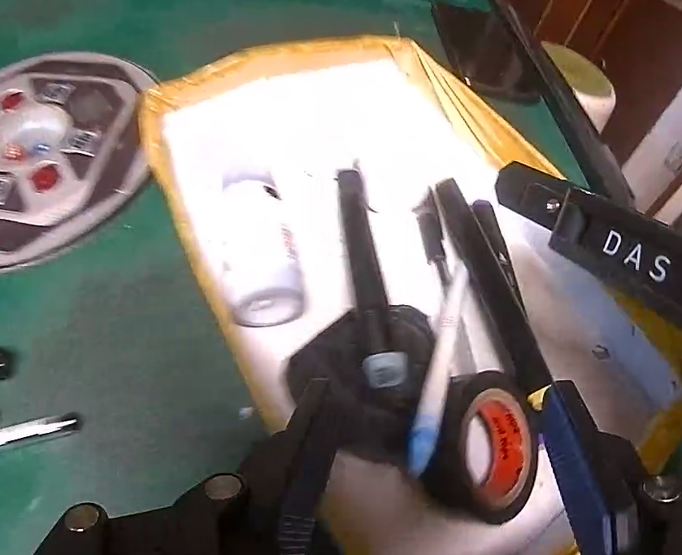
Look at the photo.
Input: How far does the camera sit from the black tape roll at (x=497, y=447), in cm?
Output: 18.5 cm.
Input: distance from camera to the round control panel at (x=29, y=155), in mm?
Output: 256 mm.
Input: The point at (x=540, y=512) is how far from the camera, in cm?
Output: 19.1 cm.
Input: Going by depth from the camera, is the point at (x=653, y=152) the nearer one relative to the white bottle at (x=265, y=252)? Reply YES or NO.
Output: NO.
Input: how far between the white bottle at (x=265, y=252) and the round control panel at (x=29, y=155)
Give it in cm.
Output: 17.9 cm.
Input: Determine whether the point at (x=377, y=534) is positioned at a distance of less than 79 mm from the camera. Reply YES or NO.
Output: NO.
